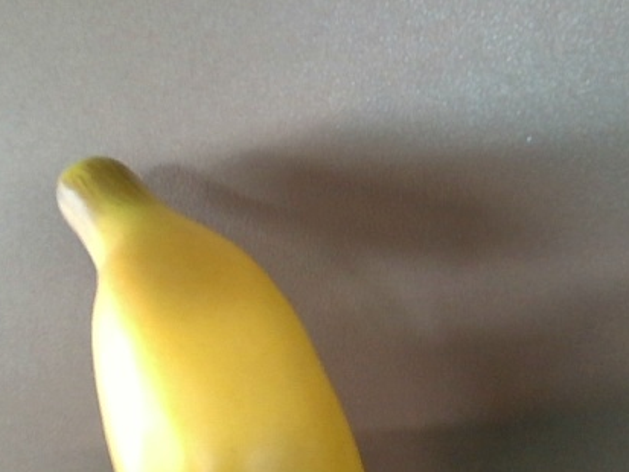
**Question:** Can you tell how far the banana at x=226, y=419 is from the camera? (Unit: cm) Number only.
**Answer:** 8.7

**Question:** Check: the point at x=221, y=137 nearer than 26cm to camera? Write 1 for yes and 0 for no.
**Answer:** 1

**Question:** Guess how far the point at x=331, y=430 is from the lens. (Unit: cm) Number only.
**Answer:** 9.7

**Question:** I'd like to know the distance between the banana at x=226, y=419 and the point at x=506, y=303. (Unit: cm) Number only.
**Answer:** 7.9

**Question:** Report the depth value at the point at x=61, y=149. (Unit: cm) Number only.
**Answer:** 15.2

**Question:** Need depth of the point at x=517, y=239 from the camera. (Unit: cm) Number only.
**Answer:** 13.5

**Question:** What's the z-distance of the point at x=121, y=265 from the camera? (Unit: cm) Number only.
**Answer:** 10.4

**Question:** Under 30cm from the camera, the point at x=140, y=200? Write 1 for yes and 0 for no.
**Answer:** 1

